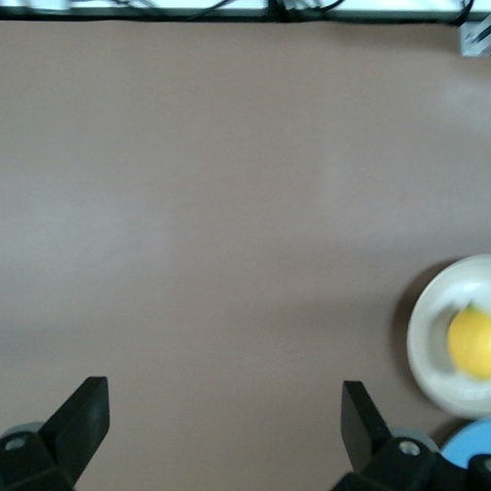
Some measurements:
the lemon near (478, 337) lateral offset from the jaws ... right by 269 millimeters
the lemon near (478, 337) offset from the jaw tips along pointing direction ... 281 millimeters
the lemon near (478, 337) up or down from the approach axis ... down
